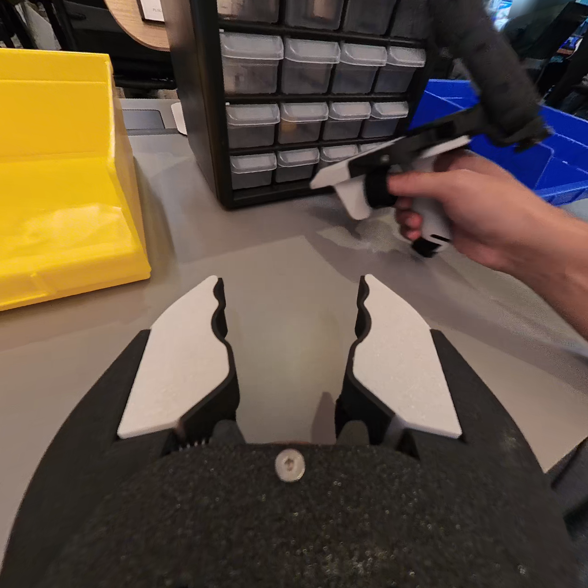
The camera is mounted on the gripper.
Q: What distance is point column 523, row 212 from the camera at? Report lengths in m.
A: 0.19
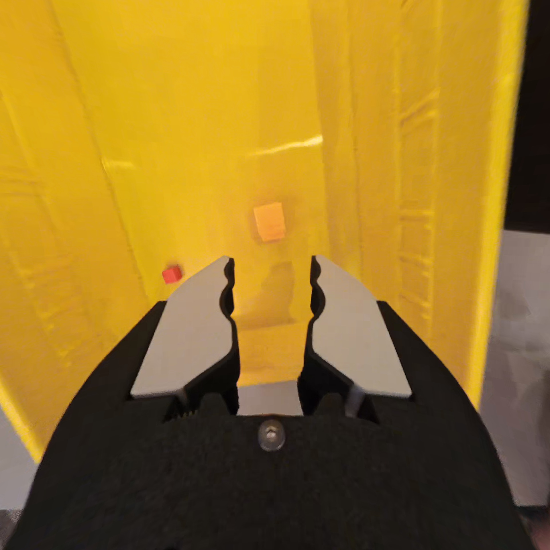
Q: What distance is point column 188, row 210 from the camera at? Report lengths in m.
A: 0.18
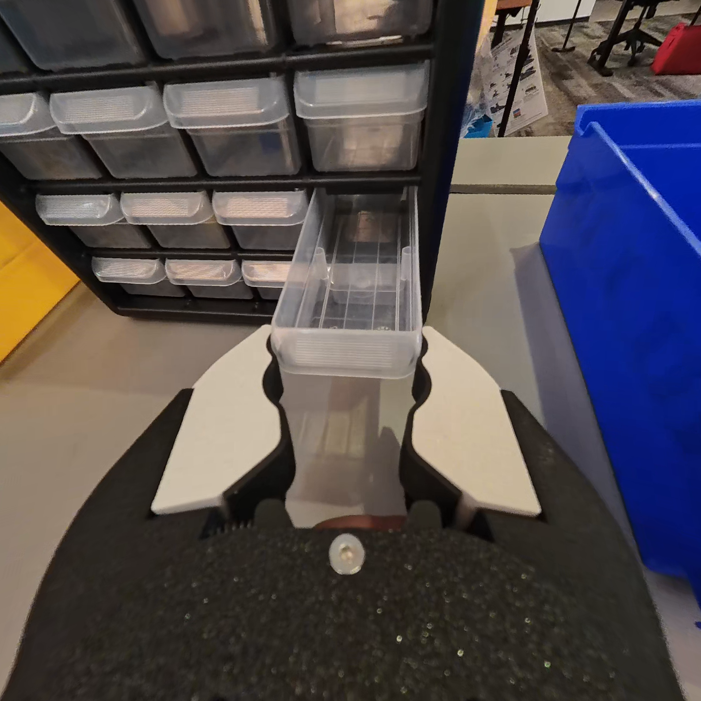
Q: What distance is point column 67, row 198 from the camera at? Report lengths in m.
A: 0.18
